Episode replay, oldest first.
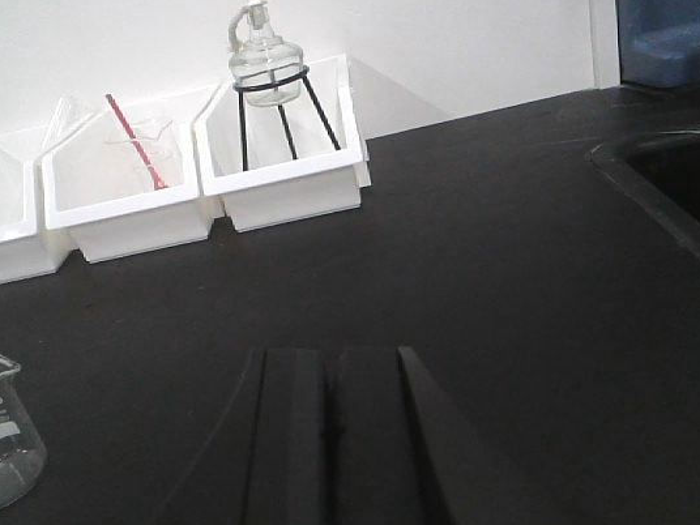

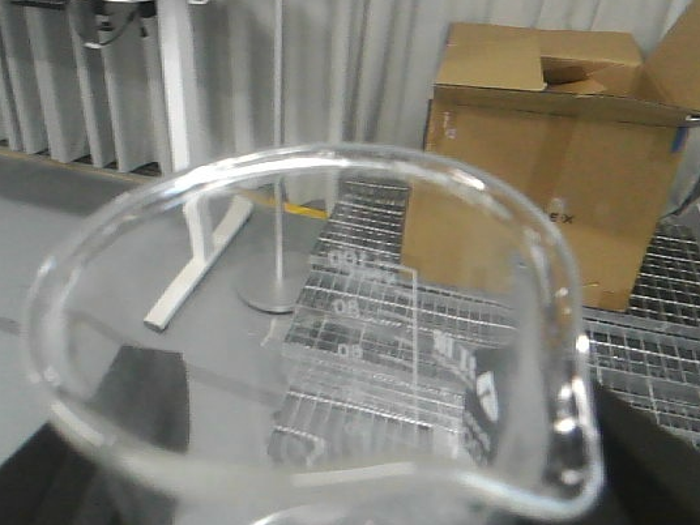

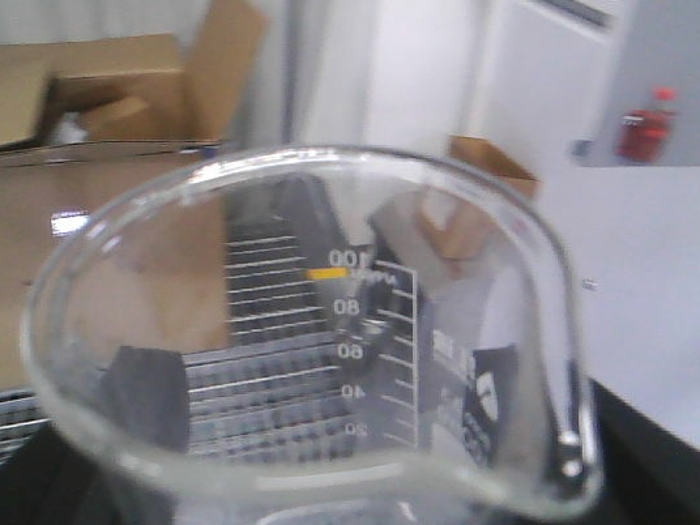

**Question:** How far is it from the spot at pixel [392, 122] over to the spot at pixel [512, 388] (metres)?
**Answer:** Approx. 1.577 metres

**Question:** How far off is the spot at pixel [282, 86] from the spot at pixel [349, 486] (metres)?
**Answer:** Approx. 1.585 metres

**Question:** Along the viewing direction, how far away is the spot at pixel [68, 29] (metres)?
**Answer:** Approx. 1.453 metres

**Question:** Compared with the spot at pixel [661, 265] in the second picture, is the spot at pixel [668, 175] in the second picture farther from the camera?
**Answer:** No

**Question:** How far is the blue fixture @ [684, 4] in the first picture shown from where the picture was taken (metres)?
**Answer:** Approx. 0.715 metres

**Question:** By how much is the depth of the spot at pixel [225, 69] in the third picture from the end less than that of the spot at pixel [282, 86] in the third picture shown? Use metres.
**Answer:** 0.812 metres

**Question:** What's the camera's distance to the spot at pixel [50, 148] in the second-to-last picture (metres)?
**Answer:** Approx. 2.322 metres

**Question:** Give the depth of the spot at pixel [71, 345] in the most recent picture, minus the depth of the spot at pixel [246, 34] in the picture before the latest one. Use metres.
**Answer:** -1.833 metres

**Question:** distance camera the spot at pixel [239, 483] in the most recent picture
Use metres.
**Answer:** Approx. 0.069 metres

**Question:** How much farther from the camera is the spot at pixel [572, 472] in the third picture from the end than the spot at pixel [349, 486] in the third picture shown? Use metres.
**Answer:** 0.242 metres

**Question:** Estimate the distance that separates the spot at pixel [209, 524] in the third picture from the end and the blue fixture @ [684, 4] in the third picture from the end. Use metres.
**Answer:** Approx. 0.813 metres

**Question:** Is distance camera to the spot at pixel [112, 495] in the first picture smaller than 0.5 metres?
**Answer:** Yes

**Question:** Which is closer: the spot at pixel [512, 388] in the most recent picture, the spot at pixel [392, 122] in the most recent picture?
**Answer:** The spot at pixel [512, 388] in the most recent picture

